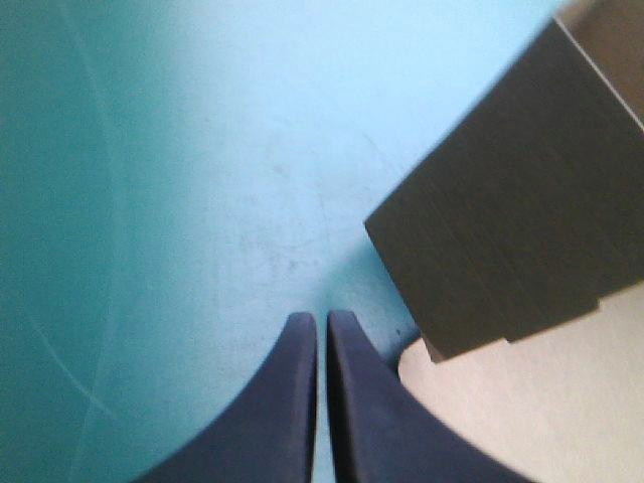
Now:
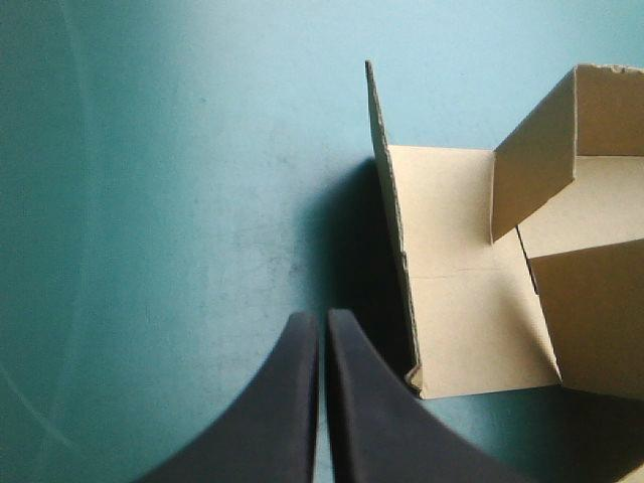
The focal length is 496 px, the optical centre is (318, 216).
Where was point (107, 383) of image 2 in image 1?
[137, 364]
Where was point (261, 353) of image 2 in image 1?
[265, 337]
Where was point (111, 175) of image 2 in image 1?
[131, 188]
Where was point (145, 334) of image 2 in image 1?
[167, 323]
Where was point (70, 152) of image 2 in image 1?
[96, 169]
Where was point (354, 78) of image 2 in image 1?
[341, 93]
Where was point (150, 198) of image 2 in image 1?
[166, 207]
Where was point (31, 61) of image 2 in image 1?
[57, 90]
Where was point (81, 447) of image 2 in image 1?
[118, 416]
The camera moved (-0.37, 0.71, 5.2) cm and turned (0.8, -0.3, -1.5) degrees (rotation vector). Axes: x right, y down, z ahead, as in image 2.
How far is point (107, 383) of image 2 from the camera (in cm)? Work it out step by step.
Same point in image 1: (137, 364)
Lens distortion: small
Without the rotation = (137, 364) rotated by (-0.8, 0.3, 1.5) degrees = (135, 367)
Disparity in x = 135 - 107 = 28 px
Pixels from centre = 135 - 318 = -183 px
Depth = (focal length * move right - pixels from centre * move ahead) / disparity = (496 * (-0.37) - (-183) * 5.2) / 28 = (-183.52 - (-951.6)) / 28 = 768.08 / 28 = 27.4 cm
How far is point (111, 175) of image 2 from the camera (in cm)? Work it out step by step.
Same point in image 1: (131, 188)
Lens distortion: small
Without the rotation = (131, 188) rotated by (-0.8, 0.3, 1.5) degrees = (135, 190)
Disparity in x = 135 - 111 = 24 px
Pixels from centre = 135 - 318 = -183 px
Depth = (focal length * move right - pixels from centre * move ahead) / disparity = (496 * (-0.37) - (-183) * 5.2) / 24 = (-183.52 - (-951.6)) / 24 = 768.08 / 24 = 32.0 cm
